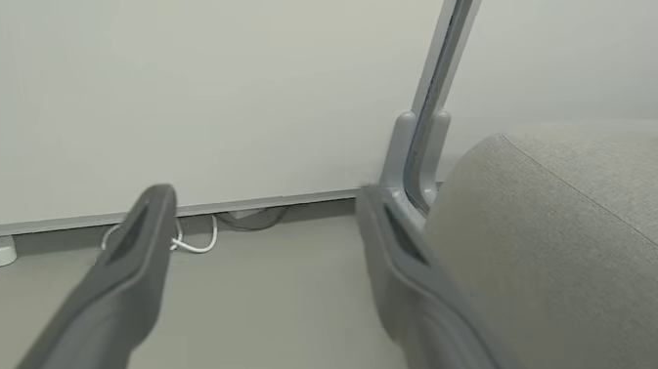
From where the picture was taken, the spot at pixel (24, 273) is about 69.0 cm away.
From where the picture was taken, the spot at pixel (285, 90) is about 74.1 cm away.
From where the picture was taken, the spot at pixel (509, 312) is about 56.0 cm away.
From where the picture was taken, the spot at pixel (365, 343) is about 72.2 cm away.
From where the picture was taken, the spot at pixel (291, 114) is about 77.1 cm away.
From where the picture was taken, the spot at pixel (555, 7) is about 87.9 cm away.
